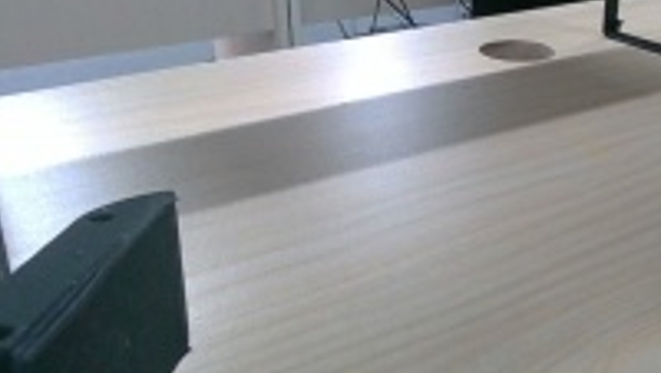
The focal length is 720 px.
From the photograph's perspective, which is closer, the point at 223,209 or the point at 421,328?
the point at 421,328

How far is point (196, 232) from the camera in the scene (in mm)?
311

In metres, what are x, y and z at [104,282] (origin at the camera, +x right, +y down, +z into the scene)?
(-0.025, 0.011, 0.085)

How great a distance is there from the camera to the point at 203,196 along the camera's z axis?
0.34 meters

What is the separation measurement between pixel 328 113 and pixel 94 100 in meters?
0.15

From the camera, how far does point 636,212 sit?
12.07 inches

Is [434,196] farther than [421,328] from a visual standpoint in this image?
Yes

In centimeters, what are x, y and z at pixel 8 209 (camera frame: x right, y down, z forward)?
(-14.2, 1.0, 33.7)

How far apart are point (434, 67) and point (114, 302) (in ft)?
1.48

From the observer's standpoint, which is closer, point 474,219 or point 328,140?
point 474,219

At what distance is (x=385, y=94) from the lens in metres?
0.46

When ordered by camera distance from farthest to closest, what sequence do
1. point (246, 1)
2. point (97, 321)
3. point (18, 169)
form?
1. point (246, 1)
2. point (18, 169)
3. point (97, 321)

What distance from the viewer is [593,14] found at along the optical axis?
654 millimetres

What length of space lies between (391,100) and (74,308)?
0.39m

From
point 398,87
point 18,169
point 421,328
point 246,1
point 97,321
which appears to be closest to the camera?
point 97,321

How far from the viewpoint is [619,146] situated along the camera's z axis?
1.220ft

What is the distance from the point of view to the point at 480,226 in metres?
0.30

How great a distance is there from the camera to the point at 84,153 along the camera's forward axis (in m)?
0.39

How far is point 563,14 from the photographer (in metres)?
0.66

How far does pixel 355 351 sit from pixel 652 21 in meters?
0.52

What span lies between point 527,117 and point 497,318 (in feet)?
0.66

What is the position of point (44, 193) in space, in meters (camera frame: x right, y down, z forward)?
(-0.132, 0.003, 0.352)

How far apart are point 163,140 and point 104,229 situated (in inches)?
12.53
